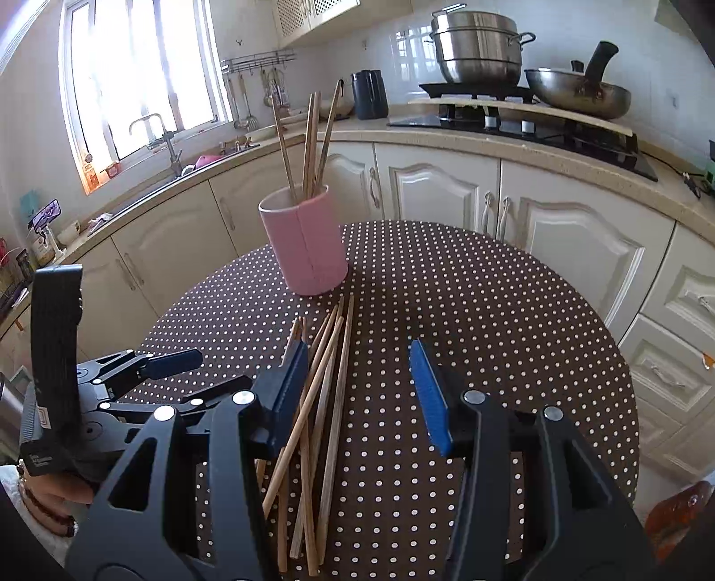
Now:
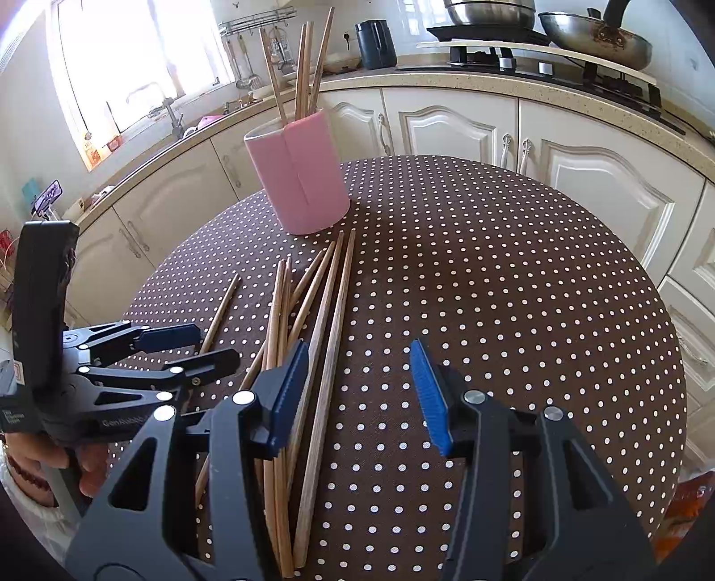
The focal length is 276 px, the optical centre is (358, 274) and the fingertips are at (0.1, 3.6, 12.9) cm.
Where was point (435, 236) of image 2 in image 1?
[422, 301]
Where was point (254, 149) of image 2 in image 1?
[269, 221]
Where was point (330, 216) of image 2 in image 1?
[331, 280]
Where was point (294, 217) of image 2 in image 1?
[300, 280]
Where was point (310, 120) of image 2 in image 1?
[320, 200]
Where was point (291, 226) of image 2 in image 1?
[297, 287]
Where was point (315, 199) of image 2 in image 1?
[319, 266]
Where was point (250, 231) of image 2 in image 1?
[258, 287]
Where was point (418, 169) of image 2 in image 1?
[407, 236]
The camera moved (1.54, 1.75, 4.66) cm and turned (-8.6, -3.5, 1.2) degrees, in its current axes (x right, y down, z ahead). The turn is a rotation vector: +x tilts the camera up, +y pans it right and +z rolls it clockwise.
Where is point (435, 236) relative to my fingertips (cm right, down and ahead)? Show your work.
Match in image 1: (422, 301)
Lens distortion: too large to triangulate
Estimated depth ~ 22.3 cm
Right of the camera ~ 6.4 cm
Down from the camera ~ -3.2 cm
Offset = (right, down, depth) - fingertips = (6.4, -3.2, 22.3) - (0.1, 3.6, 12.9) = (6.3, -6.8, 9.4) cm
Between the fingers? no
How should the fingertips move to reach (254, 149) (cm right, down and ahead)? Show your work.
Match in image 1: (269, 221)
Lens distortion: too large to triangulate
Estimated depth ~ 20.9 cm
Right of the camera ~ -9.1 cm
Down from the camera ~ -10.9 cm
Offset = (right, down, depth) - fingertips = (-9.1, -10.9, 20.9) - (0.1, 3.6, 12.9) = (-9.2, -14.5, 8.0) cm
Between the fingers? no
